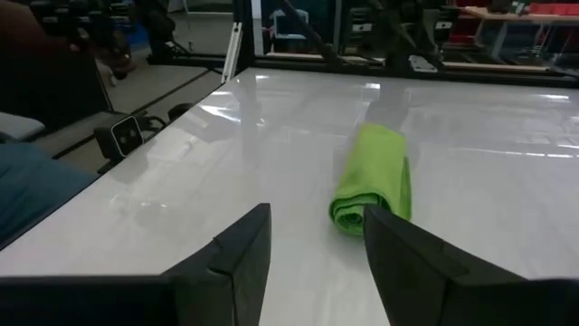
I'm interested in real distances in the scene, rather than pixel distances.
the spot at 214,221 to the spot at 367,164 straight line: 6.2 in
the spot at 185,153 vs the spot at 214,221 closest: The spot at 214,221
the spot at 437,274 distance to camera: 2.4 in
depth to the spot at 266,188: 12.8 in
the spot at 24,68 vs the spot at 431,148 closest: The spot at 431,148
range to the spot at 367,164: 11.0 in
